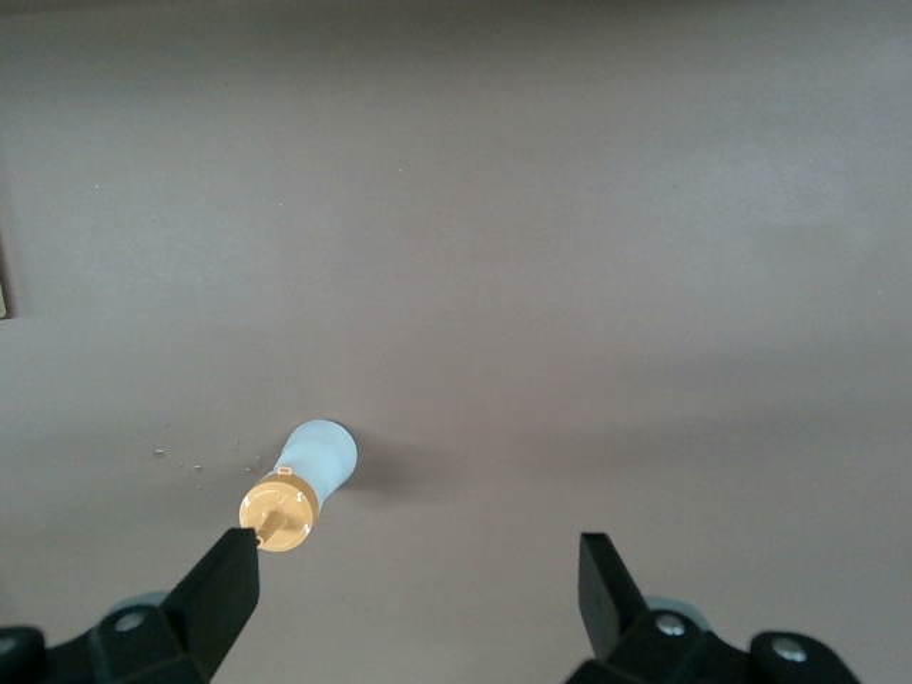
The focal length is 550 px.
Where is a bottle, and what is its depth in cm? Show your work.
Pixel: (318, 459)
Edges: (275, 468), (323, 503)
Apparent size = √((323 - 275)² + (503 - 468)²) = 59 px
Actual size ≈ 4.5 cm
Distance from the camera = focal length · actual size / apparent size = 550 · 4.5 / 59 = 41.9 cm
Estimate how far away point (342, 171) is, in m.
0.520
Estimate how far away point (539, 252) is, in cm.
53.1
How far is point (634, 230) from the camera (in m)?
0.530
